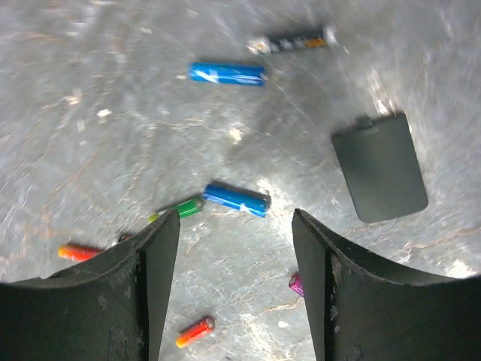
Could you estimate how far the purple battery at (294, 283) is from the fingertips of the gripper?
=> Looks like 8.3 cm.
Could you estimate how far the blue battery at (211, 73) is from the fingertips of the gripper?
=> Looks like 7.9 cm.
